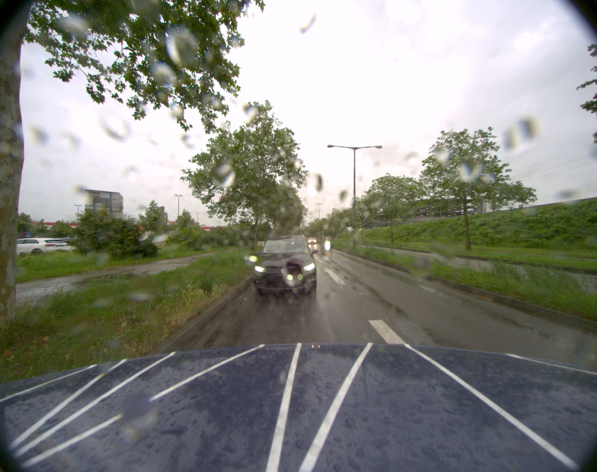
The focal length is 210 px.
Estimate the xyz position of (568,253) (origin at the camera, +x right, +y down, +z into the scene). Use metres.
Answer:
(22.85, 1.26, 17.84)

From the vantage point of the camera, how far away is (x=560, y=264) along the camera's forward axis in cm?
1056

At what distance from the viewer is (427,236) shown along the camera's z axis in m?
43.8

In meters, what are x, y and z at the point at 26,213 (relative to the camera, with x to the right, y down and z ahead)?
(-42.80, -3.89, 32.85)

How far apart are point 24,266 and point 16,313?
37.7ft

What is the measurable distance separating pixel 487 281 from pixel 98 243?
18.6m

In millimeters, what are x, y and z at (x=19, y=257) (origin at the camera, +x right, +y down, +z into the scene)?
(-17181, 1151, 12868)

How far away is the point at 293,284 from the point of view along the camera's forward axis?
17.7ft

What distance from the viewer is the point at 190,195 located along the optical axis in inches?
538

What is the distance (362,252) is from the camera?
53.2 feet

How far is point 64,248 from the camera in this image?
16.0 m

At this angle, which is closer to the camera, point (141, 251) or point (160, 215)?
point (141, 251)

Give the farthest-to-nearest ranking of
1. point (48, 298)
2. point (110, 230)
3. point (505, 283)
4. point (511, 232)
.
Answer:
point (511, 232)
point (110, 230)
point (505, 283)
point (48, 298)

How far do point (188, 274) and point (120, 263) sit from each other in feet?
19.1

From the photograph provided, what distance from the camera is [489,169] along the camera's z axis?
1608cm

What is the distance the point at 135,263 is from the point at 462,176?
25.1 metres

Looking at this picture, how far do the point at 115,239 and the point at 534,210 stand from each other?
45965 millimetres

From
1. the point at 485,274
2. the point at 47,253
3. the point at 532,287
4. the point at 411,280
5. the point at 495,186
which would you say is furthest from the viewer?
the point at 495,186

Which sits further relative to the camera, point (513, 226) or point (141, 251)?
point (513, 226)

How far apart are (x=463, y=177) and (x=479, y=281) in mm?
14140

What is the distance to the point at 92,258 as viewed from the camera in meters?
11.6

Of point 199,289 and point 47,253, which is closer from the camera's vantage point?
point 199,289

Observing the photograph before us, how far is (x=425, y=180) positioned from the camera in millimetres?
20875
